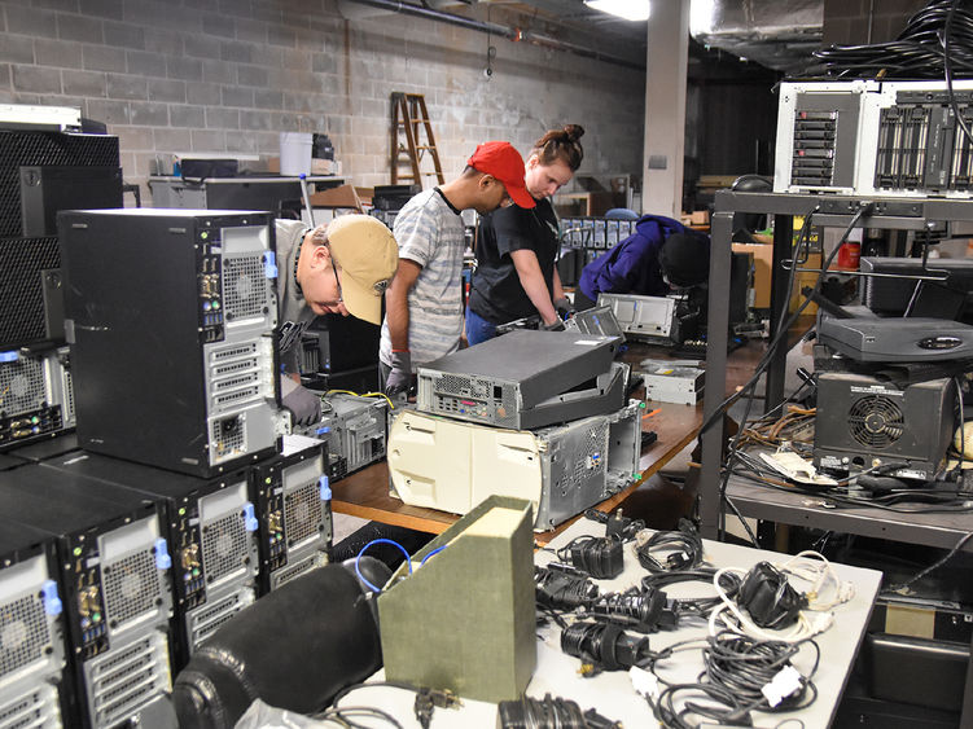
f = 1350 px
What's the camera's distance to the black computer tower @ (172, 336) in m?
2.16 metres or so.
